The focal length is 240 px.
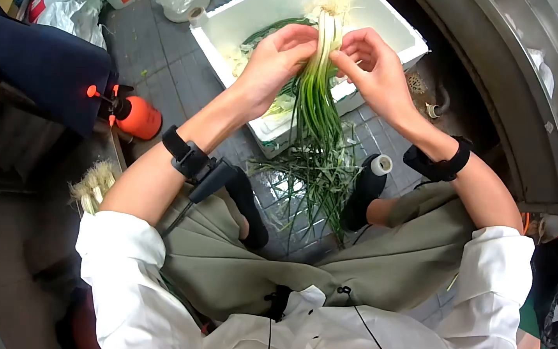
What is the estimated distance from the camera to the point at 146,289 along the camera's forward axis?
0.206 meters

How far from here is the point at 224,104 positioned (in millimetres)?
252

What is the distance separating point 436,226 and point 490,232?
0.117 m

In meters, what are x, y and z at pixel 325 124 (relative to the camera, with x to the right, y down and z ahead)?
(0.076, -0.081, 0.376)

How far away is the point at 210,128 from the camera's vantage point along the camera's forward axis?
0.257 m

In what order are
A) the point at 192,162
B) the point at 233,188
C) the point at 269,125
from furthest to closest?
the point at 233,188 > the point at 269,125 > the point at 192,162

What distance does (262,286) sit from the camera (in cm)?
39.3

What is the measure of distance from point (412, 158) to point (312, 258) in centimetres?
59.0

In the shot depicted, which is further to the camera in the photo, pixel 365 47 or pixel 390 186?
pixel 390 186

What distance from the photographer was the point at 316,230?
2.666ft

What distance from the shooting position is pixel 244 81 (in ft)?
0.815

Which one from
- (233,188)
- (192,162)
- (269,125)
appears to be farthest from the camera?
(233,188)

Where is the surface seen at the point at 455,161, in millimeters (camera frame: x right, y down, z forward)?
(223, -16, 240)

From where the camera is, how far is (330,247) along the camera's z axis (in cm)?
79.9

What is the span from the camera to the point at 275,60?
0.244 meters

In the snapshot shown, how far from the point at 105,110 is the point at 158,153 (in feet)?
1.880

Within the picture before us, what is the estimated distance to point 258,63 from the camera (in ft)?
0.807

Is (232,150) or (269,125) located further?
(232,150)

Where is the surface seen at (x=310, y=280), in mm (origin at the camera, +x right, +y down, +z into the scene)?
(60, 201, 420)

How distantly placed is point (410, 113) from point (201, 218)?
13.27 inches

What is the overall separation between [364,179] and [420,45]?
49.1 cm

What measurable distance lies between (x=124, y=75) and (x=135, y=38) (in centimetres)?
23.1

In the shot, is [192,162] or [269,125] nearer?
[192,162]
